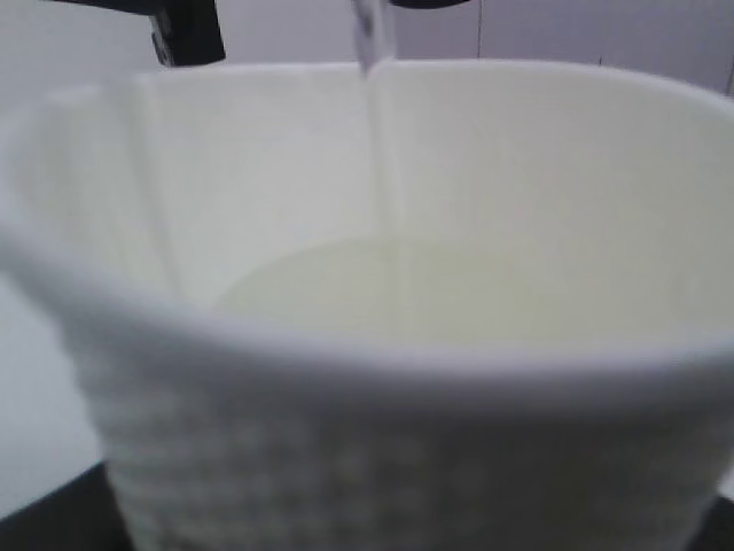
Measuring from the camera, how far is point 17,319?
451 mm

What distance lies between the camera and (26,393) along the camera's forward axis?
0.38m

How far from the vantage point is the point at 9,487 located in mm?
310

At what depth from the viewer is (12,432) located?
34.5cm

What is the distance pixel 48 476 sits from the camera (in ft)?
1.03

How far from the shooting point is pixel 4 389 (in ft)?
1.24

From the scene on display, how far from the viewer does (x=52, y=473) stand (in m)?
0.32
